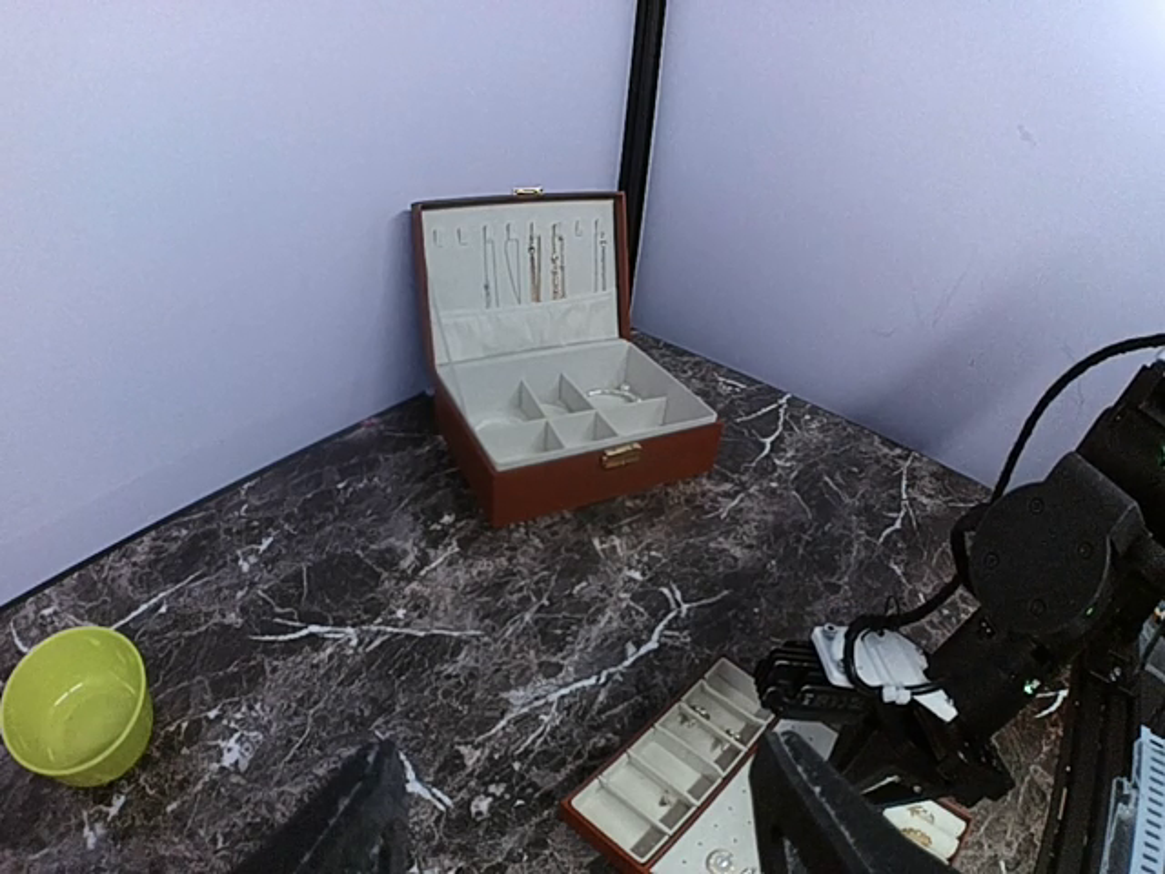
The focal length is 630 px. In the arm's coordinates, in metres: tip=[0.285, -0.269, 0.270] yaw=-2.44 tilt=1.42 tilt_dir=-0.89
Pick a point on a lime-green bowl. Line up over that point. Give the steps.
Lime-green bowl: pixel (75, 705)
Where the gripper would land: below the image
Error right in the image ≈ -0.319 m
Error up in the image ≈ 0.111 m
Image right, in the arm's axes = (cos(yaw), sin(yaw)) = (cos(-2.44), sin(-2.44)) = (-0.764, -0.645)
Image up, in the arm's axes = (-sin(yaw), cos(yaw)) = (0.645, -0.764)
Move = error right × image right + error up × image up = -0.319 × (-0.764, -0.645) + 0.111 × (0.645, -0.764) = (0.315, 0.121) m
Goal = tip + move = (0.285, -0.269) + (0.315, 0.121) = (0.600, -0.148) m
Distance to move = √(0.315² + 0.121²) = 0.337 m
Lined up before moving (within 0.02 m)? 0.337 ≥ 0.02, so no
